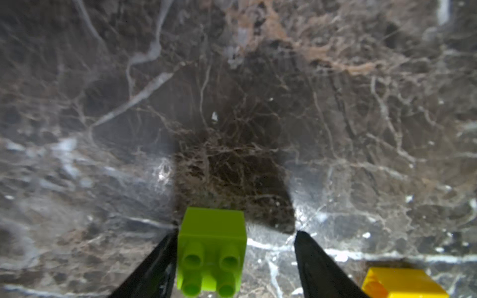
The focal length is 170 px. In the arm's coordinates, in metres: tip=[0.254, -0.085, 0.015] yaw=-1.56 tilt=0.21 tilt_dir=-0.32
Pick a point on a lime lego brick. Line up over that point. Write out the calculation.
Lime lego brick: at (211, 252)
Where the gripper would land: (234, 239)
Gap right in the image ~ -0.011 m
Gap up in the image ~ 0.009 m (measured parallel to the ground, though from here the point appears below the landing spot)
Image right, in the arm's axes = (cos(yaw), sin(yaw)) = (cos(-1.56), sin(-1.56)) = (0.011, -1.000)
Image up, in the arm's axes = (-sin(yaw), cos(yaw)) = (1.000, 0.011)
Move = gap right * image right + gap up * image up = -0.011 * (0.011, -1.000) + 0.009 * (1.000, 0.011) = (0.009, 0.011) m
New position = tip + move = (0.254, -0.085) + (0.009, 0.011) = (0.263, -0.074) m
Length of the move = sqrt(0.009**2 + 0.011**2) = 0.014 m
Lined up before moving (within 0.02 m)? 0.014 < 0.02, so yes
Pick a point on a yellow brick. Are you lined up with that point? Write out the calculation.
Yellow brick: at (402, 283)
Where the gripper would land: (234, 239)
Gap right in the image ~ 0.103 m
Gap up in the image ~ -0.031 m
Image right, in the arm's axes = (cos(yaw), sin(yaw)) = (cos(-1.56), sin(-1.56)) = (0.011, -1.000)
Image up, in the arm's axes = (-sin(yaw), cos(yaw)) = (1.000, 0.011)
Move = gap right * image right + gap up * image up = 0.103 * (0.011, -1.000) + (-0.031) * (1.000, 0.011) = (-0.030, -0.103) m
New position = tip + move = (0.254, -0.085) + (-0.030, -0.103) = (0.224, -0.188) m
Length of the move = sqrt((-0.030)**2 + (-0.103)**2) = 0.107 m
Lined up (within 0.02 m)? 0.107 >= 0.02, so no
